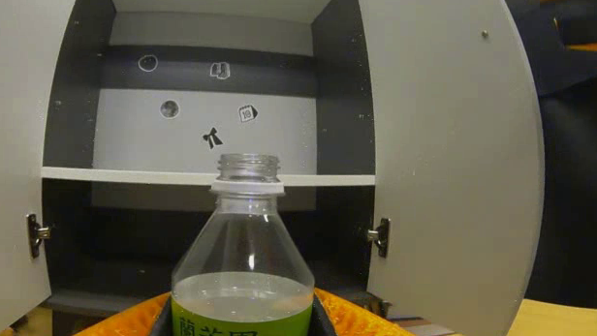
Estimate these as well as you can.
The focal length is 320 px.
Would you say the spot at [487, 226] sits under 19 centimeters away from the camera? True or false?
false
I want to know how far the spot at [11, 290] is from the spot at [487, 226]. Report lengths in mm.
464
